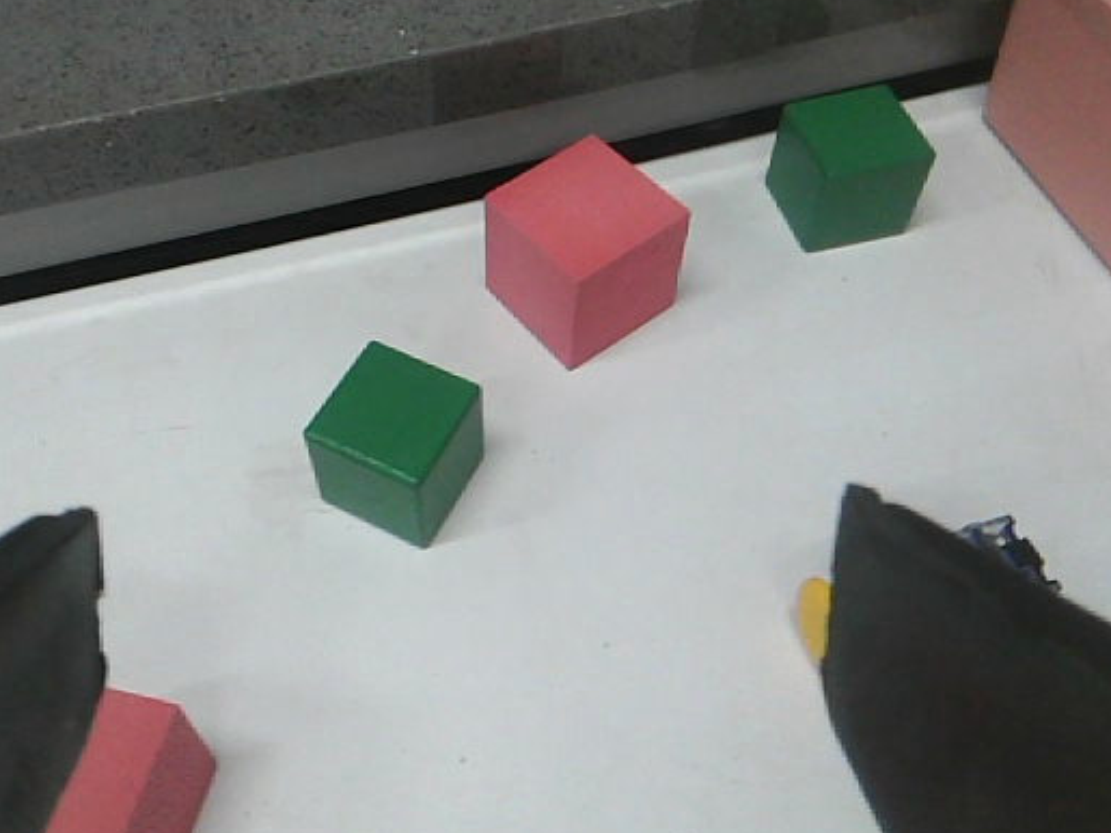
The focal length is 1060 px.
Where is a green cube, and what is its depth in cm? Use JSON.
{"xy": [400, 439], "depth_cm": 37.9}
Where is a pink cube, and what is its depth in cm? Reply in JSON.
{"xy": [587, 247], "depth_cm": 41.8}
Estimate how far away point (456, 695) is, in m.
0.372
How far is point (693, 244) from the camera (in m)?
0.494
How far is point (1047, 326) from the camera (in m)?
0.454
